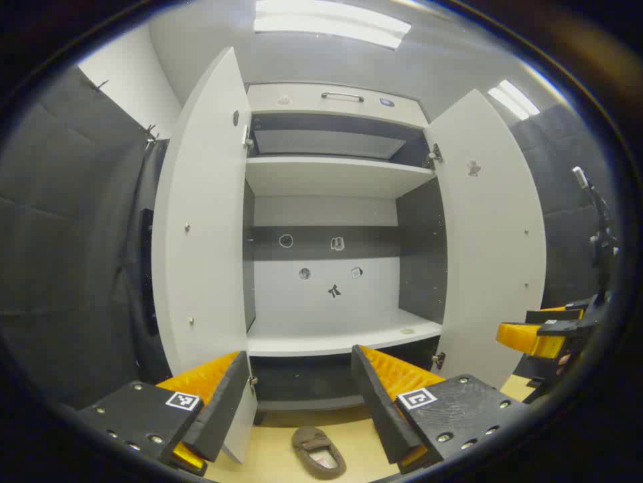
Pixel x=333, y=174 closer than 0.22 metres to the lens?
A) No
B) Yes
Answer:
A
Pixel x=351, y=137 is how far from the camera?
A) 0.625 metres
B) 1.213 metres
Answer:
A
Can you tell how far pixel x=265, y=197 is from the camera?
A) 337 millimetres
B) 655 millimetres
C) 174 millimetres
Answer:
B
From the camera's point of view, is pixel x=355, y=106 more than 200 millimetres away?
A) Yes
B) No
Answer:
A
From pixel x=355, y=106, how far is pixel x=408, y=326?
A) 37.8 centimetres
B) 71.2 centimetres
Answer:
B
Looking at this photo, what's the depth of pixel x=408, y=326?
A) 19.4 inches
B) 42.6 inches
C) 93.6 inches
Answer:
A
